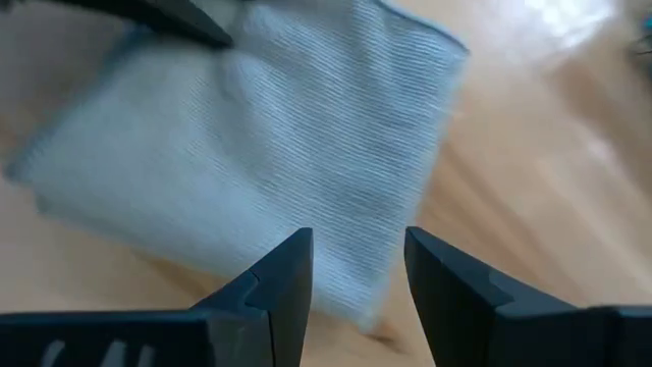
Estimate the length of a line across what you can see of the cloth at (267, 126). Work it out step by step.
Real size ≈ 15.7 cm
Opposite edges: (108, 69), (425, 184)
Size in pixels = √((425 − 108)² + (184 − 69)²) = 337 px
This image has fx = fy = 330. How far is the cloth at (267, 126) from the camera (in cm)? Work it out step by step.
Distance from the camera = focal length × real size ÷ size in pixels = 330 × 15.7 ÷ 337 = 15.4 cm
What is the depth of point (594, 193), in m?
0.213
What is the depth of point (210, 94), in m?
0.157
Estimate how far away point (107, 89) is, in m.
0.145
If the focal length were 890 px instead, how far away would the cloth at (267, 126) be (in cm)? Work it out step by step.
Distance from the camera = focal length × real size ÷ size in pixels = 890 × 15.7 ÷ 337 = 41.5 cm
